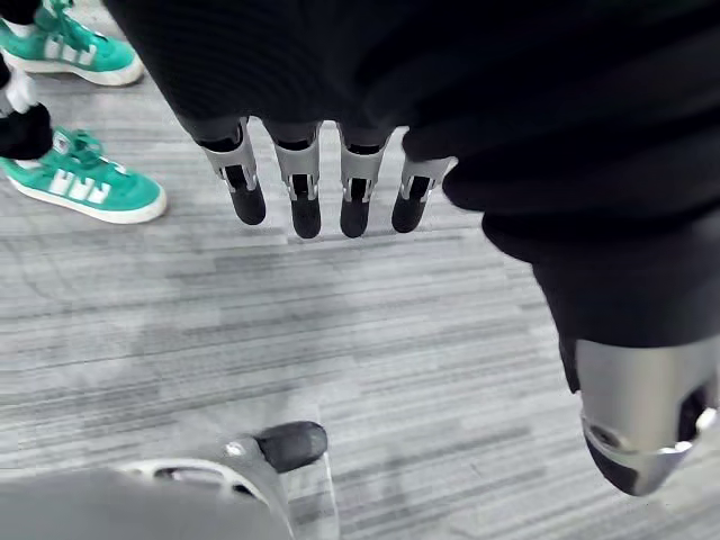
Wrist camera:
i need the depth for the point at (465, 279)
Report lengths in mm.
=> 730 millimetres
What distance separates the point at (506, 313) from the camera (mm)?
=> 718 millimetres
In this picture, how far from the camera is the point at (473, 61) (mm)?
=> 49 millimetres
